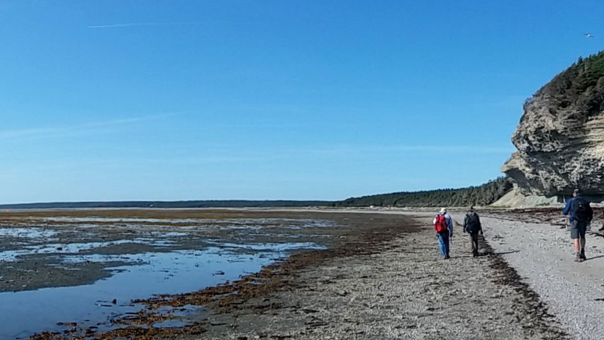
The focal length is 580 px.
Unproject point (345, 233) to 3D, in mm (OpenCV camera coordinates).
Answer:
(2965, 4363, 39547)

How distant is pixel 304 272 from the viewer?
1871 centimetres

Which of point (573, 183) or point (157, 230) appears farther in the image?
point (573, 183)

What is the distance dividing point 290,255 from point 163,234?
1693cm

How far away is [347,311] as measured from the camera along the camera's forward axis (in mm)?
11830

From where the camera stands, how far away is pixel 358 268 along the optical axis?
19336 mm

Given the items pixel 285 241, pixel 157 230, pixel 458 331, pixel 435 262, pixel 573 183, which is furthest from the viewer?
pixel 573 183

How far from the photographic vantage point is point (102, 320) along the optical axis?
11.8m

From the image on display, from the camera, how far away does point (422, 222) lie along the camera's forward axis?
55535 millimetres

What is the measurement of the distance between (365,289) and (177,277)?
6534 mm

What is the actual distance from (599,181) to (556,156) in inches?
245

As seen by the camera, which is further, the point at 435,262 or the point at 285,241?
the point at 285,241

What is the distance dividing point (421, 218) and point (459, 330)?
188 ft

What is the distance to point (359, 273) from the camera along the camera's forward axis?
18.1m

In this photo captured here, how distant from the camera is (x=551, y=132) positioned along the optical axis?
187ft

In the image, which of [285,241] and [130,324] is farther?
[285,241]

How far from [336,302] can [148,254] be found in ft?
47.7

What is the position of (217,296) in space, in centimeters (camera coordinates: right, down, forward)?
(-212, 317, 1453)

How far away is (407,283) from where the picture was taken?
1539cm

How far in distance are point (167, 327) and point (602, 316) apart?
772 centimetres

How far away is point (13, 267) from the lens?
20.1 meters

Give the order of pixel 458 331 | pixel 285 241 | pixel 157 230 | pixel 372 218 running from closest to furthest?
pixel 458 331
pixel 285 241
pixel 157 230
pixel 372 218

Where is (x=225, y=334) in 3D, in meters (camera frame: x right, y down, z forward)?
(-1.36, 2.93, 10.31)
